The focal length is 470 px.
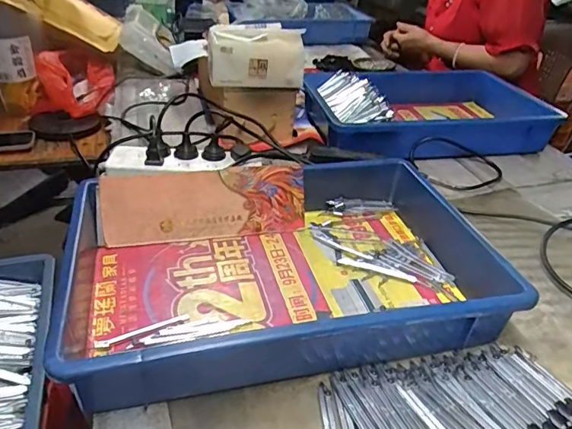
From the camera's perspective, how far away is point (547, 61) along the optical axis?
1274mm

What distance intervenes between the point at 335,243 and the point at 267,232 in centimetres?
8.5

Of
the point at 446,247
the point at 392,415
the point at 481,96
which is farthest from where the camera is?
the point at 481,96

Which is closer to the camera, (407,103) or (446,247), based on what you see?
(446,247)

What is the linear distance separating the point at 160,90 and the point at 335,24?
63.3 centimetres

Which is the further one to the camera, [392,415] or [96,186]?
[96,186]

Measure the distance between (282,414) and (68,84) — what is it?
0.786 meters

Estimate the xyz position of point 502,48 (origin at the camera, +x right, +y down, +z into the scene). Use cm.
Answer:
(47.3, -36.3, 103.0)

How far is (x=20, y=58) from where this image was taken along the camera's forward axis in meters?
0.920

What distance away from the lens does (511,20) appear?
3.296 feet

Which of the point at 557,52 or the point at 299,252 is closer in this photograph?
the point at 299,252

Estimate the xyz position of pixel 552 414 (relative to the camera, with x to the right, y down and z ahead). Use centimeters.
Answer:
(21.8, 16.3, 38.5)

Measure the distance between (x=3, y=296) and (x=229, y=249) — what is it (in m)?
0.327

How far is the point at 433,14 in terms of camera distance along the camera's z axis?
120.4cm

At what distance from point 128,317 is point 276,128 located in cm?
45.0

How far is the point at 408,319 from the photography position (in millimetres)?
410

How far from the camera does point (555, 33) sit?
1.244m

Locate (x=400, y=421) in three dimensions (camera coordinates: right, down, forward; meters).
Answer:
(0.092, 0.166, 0.379)

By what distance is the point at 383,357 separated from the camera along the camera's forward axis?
45.5 cm

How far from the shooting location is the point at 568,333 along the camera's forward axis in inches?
19.70

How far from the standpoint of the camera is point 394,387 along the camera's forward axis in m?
0.408

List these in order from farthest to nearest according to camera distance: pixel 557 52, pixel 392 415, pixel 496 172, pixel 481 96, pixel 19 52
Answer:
pixel 557 52, pixel 481 96, pixel 19 52, pixel 496 172, pixel 392 415

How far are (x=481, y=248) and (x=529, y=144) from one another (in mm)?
396
